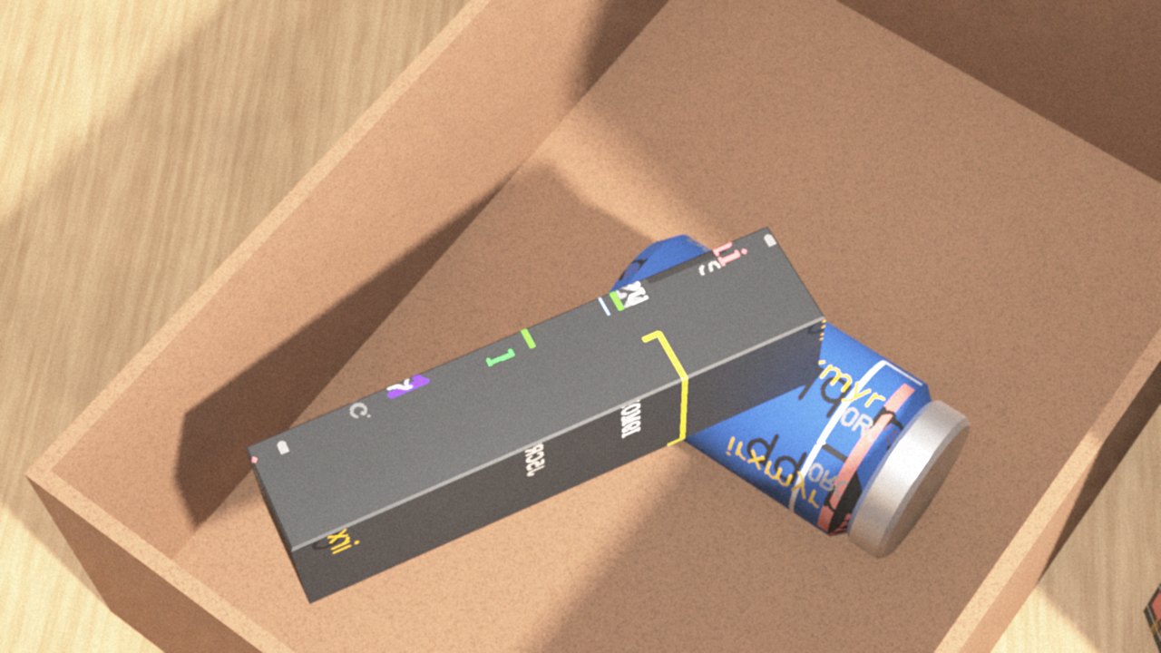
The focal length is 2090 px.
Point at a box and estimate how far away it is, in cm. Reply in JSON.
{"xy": [537, 413], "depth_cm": 65.6}
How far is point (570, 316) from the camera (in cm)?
67.4
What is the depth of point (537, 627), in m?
0.736
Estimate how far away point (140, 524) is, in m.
0.713
